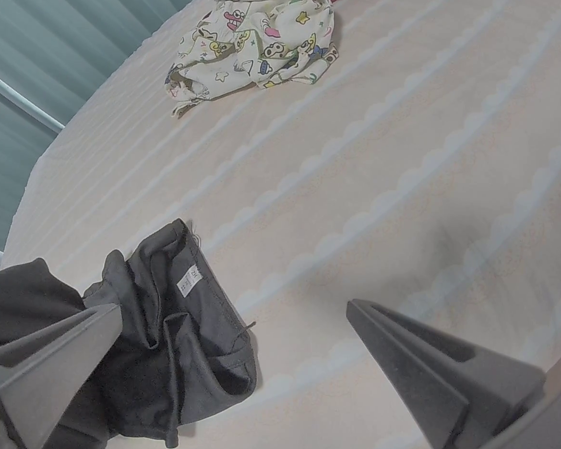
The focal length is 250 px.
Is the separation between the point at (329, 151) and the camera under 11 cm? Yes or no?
no
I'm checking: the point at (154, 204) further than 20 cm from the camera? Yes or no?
yes
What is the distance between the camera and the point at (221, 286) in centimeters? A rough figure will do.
24 cm
